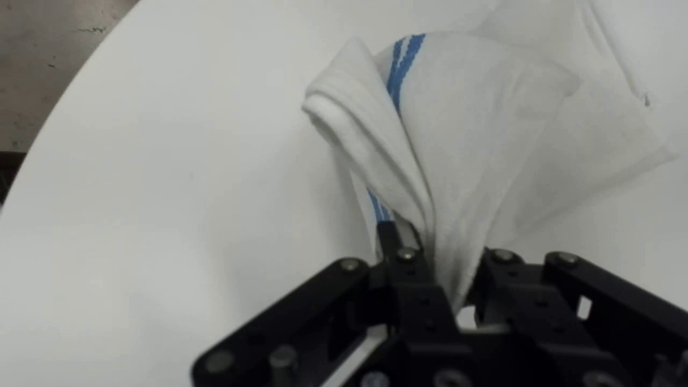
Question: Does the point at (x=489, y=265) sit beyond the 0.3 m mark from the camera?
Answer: no

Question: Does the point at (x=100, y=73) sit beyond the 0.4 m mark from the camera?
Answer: no

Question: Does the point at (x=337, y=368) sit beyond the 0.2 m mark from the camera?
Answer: no

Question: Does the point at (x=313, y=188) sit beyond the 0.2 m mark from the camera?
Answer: yes

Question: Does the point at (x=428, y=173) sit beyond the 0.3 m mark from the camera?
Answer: no

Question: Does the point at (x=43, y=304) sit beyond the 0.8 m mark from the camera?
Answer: no

